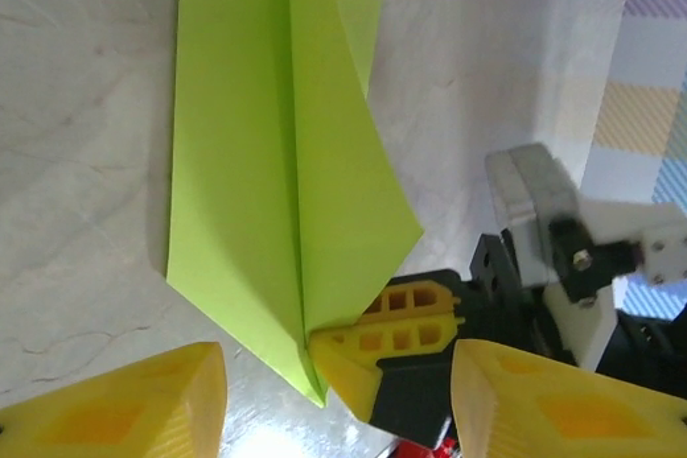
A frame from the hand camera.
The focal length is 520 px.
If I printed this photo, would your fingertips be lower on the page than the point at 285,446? no
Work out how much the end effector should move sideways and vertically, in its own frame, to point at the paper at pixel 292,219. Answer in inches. 0.6 to the left / 1.2 down
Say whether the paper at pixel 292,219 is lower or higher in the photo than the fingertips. higher
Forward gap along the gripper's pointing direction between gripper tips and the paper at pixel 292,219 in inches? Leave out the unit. 4.0
